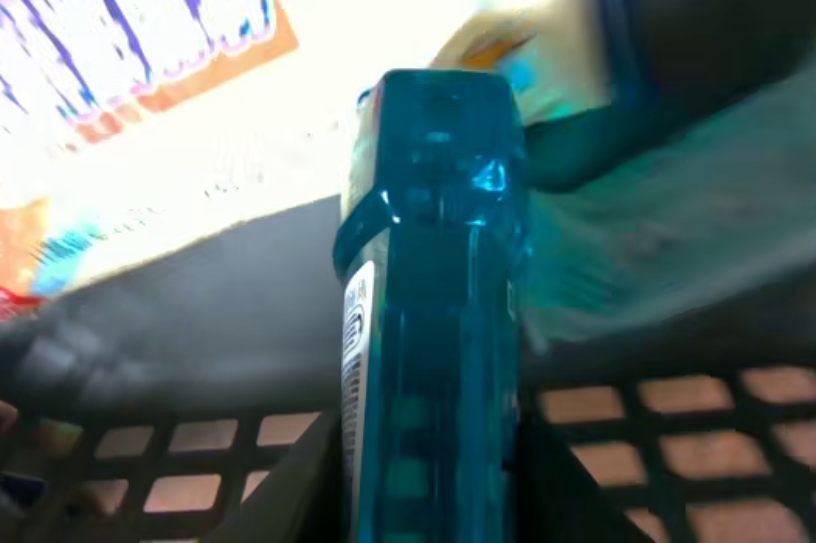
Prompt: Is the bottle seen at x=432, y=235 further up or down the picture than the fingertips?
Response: up

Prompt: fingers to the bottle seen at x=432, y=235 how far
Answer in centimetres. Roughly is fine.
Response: 4 cm

